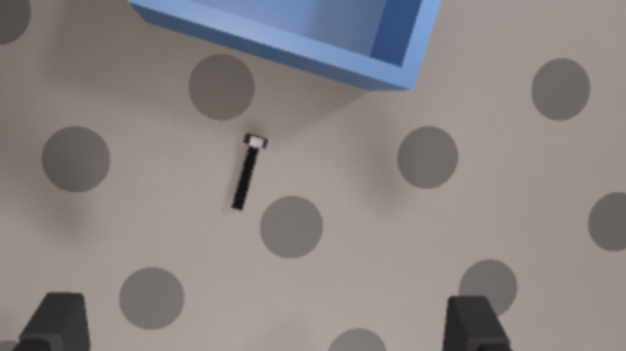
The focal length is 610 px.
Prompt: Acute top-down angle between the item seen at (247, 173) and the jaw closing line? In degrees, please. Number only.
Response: 74

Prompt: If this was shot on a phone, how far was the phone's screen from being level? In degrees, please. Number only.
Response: 12

